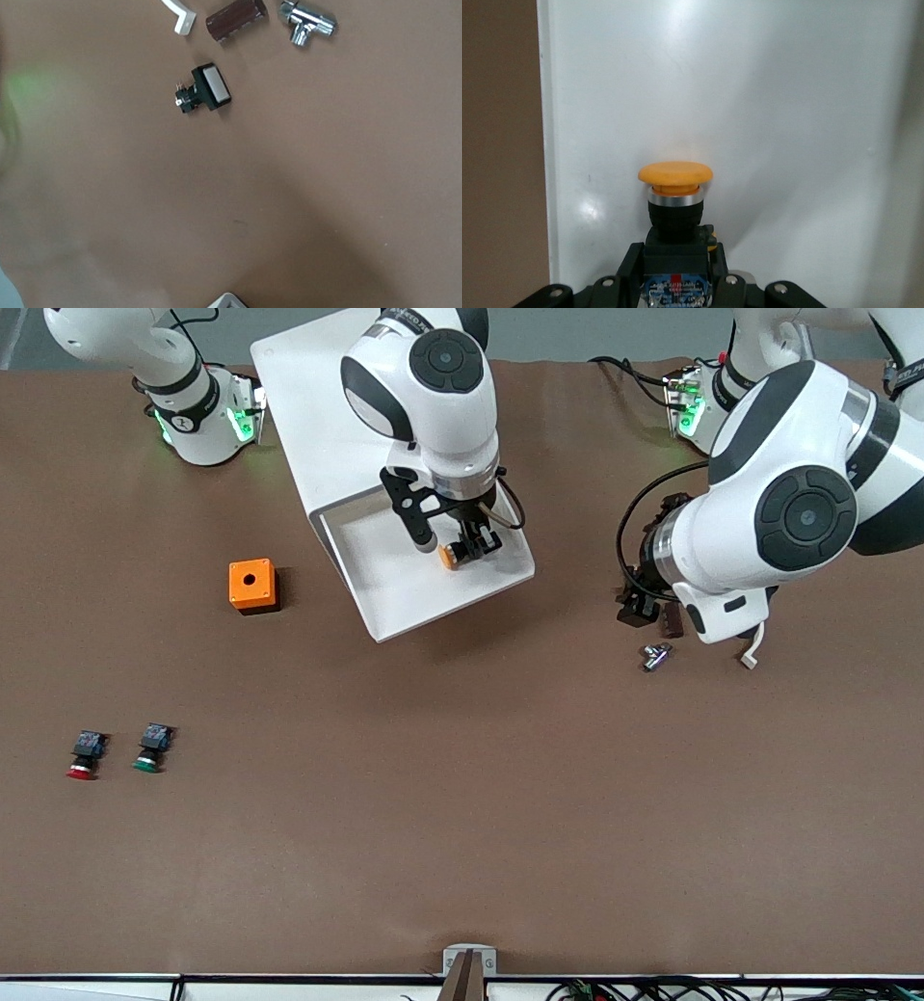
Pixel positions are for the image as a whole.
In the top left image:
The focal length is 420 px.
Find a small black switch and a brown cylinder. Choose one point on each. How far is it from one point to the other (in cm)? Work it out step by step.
Small black switch: at (204, 90), depth ≈ 47.2 cm
Brown cylinder: at (236, 15), depth ≈ 44.0 cm
Gap in the image plane ≈ 8.0 cm
Depth gap = 47.2 − 44.0 = 3.2 cm
Straight-line distance = √(gap in the image plane² + depth gap²) = √(8.0² + 3.2²) = 8.6 cm
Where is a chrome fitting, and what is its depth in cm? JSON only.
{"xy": [306, 19], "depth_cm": 42.0}
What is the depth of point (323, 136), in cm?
47.7
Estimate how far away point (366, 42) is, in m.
0.427
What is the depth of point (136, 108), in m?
0.550
